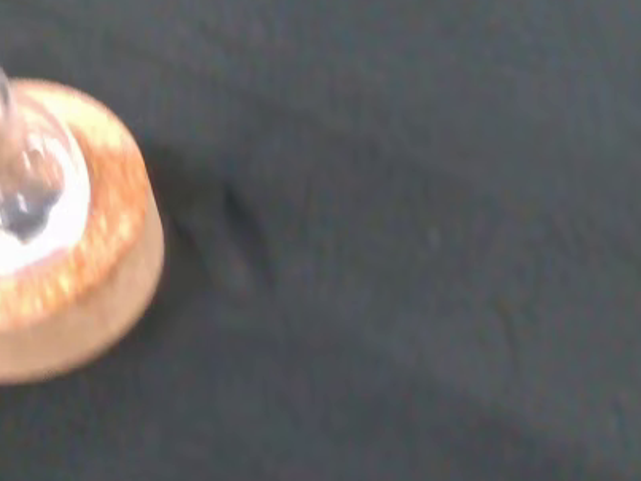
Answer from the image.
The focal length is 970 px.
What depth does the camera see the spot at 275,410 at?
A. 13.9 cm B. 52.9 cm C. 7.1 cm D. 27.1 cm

D. 27.1 cm

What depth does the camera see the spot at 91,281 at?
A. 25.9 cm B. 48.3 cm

A. 25.9 cm

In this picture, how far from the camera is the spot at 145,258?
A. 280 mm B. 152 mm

A. 280 mm

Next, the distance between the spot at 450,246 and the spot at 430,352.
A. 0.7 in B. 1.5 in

B. 1.5 in

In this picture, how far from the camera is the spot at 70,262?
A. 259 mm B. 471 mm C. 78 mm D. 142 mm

A. 259 mm

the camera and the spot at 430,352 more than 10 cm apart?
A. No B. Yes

B. Yes

